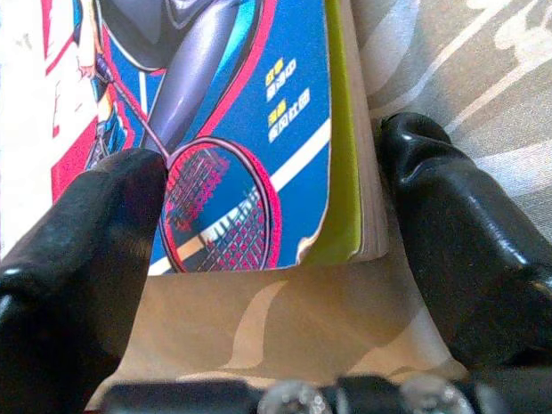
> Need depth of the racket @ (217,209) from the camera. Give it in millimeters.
The racket @ (217,209) sits about 96 millimeters away.
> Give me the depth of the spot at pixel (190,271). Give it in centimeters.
Roughly 10.2 centimeters from the viewpoint.
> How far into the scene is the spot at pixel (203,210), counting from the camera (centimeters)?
It's roughly 10.0 centimeters from the lens.
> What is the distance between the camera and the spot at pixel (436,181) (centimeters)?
It's 6.9 centimeters away.
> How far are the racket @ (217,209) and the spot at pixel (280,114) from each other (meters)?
approx 0.031 meters
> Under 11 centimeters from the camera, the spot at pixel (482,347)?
Yep.
